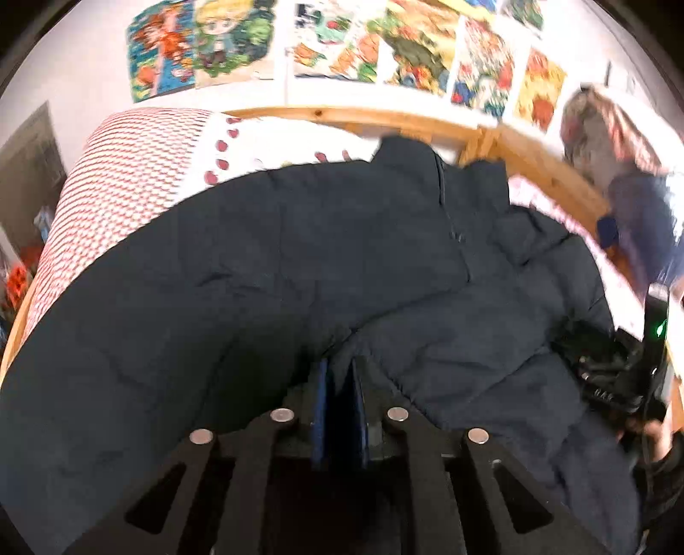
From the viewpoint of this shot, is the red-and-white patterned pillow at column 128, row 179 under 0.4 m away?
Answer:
yes
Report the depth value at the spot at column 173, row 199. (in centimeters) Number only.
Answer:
21.1
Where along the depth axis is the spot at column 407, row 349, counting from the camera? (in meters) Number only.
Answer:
0.177
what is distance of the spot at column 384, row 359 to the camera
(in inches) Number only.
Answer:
6.7
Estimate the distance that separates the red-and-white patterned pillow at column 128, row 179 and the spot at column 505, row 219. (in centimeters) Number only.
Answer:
44.3
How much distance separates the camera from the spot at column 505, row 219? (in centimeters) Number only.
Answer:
27.9
